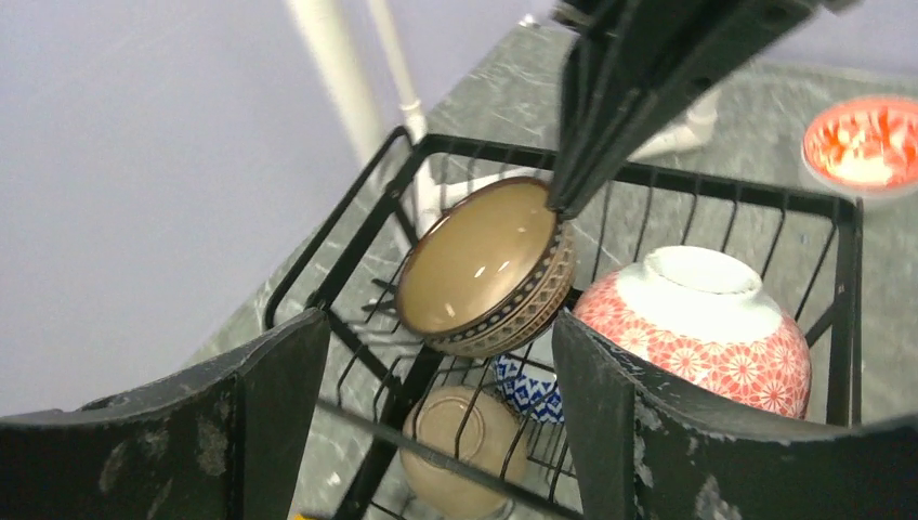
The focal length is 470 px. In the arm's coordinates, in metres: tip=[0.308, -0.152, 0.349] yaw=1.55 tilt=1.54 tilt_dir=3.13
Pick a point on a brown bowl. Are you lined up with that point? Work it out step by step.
Brown bowl: at (487, 265)
Where the gripper would land if it went straight down: (550, 509)
Error right in the image ~ 0.004 m
Error up in the image ~ 0.068 m
Image right, in the arm's axes = (cos(yaw), sin(yaw)) = (cos(1.55), sin(1.55)) = (0.021, 1.000)
Image up, in the arm's axes = (-sin(yaw), cos(yaw)) = (-1.000, 0.021)
Move = error right * image right + error up * image up = 0.004 * (0.021, 1.000) + 0.068 * (-1.000, 0.021) = (-0.068, 0.005) m
Target = tip + move = (0.308, -0.152) + (-0.068, 0.005) = (0.240, -0.147) m
Length of the move = sqrt((-0.068)**2 + 0.005**2) = 0.068 m
Lined up (within 0.02 m)? 0.068 >= 0.02, so no
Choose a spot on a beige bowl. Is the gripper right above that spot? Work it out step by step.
Beige bowl: at (436, 421)
Where the gripper would land if it went straight down: (550, 509)
Error right in the image ~ -0.078 m
Error up in the image ~ 0.053 m
Image right, in the arm's axes = (cos(yaw), sin(yaw)) = (cos(1.55), sin(1.55)) = (0.021, 1.000)
Image up, in the arm's axes = (-sin(yaw), cos(yaw)) = (-1.000, 0.021)
Move = error right * image right + error up * image up = -0.078 * (0.021, 1.000) + 0.053 * (-1.000, 0.021) = (-0.055, -0.077) m
Target = tip + move = (0.308, -0.152) + (-0.055, -0.077) = (0.253, -0.229) m
Length of the move = sqrt((-0.055)**2 + (-0.077)**2) = 0.095 m
Lined up (within 0.02 m)? 0.095 >= 0.02, so no
